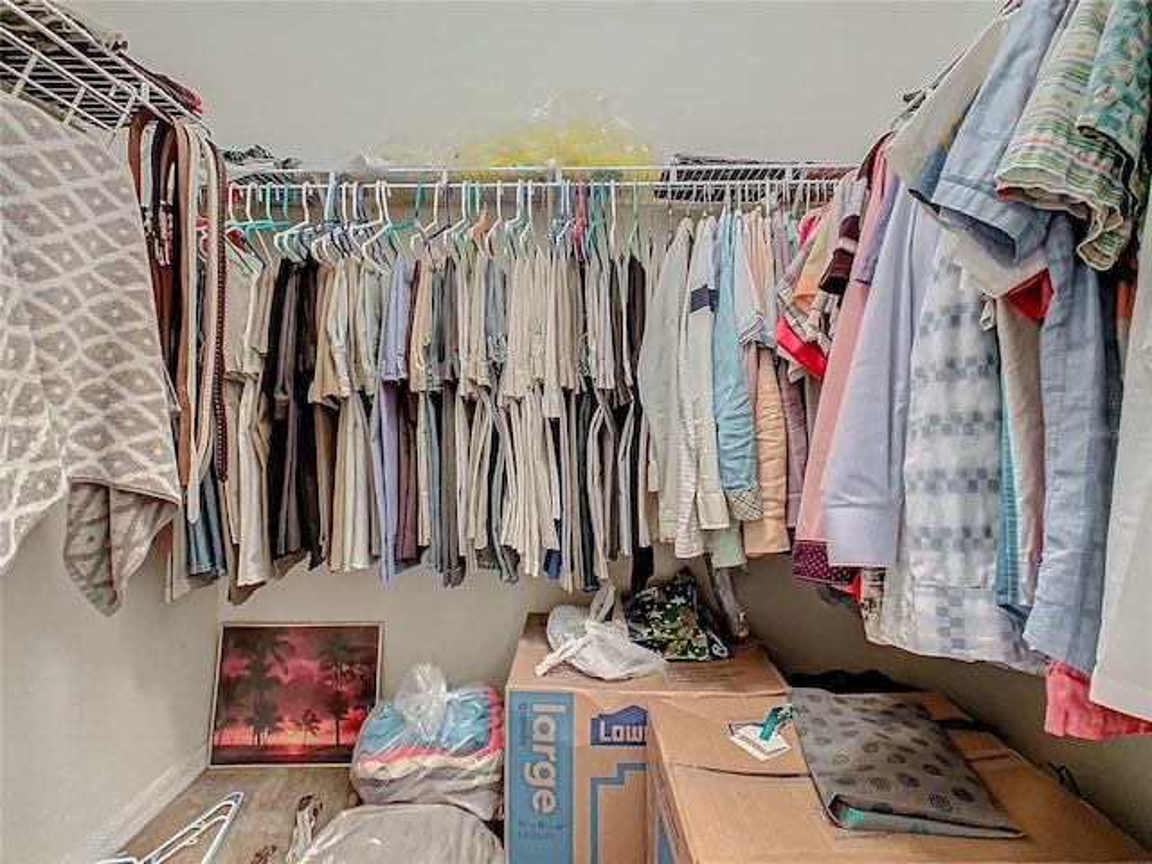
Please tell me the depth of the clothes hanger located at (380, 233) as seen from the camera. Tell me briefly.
Looks like 2.01 m.
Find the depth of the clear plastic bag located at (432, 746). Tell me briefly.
Looks like 2.02 m.
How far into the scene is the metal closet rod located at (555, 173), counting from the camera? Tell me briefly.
2.09 m from the camera.
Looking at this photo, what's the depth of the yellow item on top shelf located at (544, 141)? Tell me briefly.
Approximately 2.13 m.
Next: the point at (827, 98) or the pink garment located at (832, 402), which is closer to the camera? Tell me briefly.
Looks like the pink garment located at (832, 402).
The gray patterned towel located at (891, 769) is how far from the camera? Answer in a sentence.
I'd say 1.48 m.
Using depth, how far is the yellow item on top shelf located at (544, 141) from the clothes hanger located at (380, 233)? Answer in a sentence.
My estimate is 0.56 m.
